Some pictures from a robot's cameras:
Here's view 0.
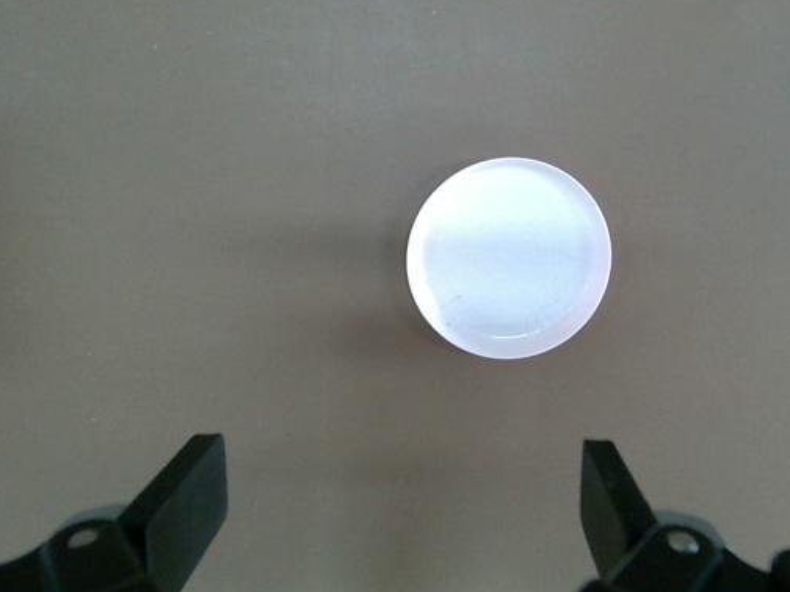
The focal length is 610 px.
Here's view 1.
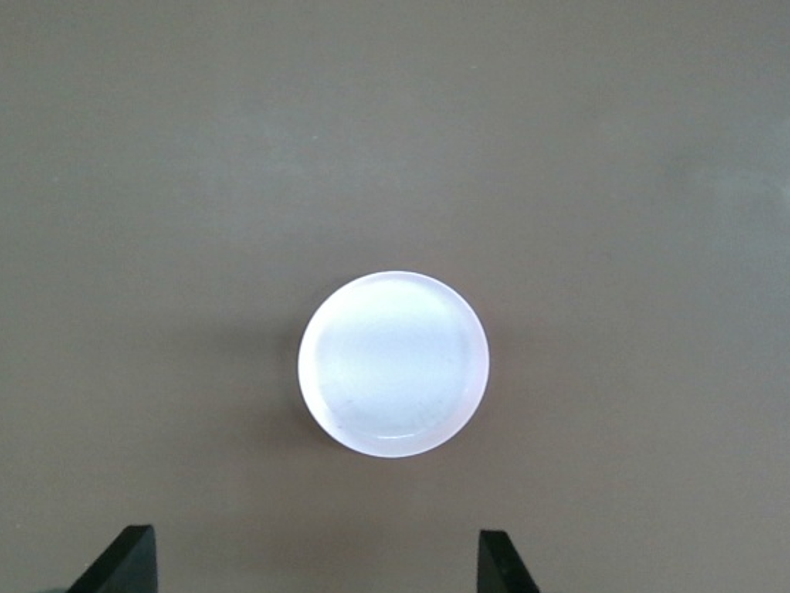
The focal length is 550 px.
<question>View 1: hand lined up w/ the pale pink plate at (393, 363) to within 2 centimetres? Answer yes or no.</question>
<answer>No.</answer>
